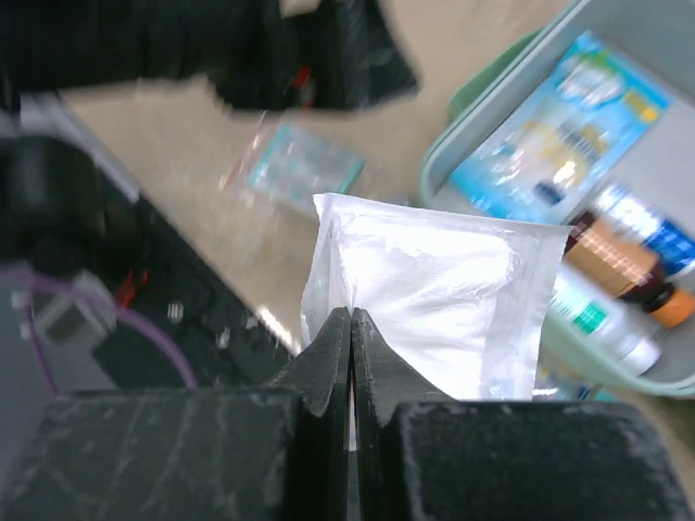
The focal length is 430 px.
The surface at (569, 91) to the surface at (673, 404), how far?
The Euclidean distance from the surface at (569, 91) to the surface at (673, 404) measures 10.3 inches.
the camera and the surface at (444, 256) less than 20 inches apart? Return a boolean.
true
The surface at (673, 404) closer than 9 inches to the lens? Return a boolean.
false
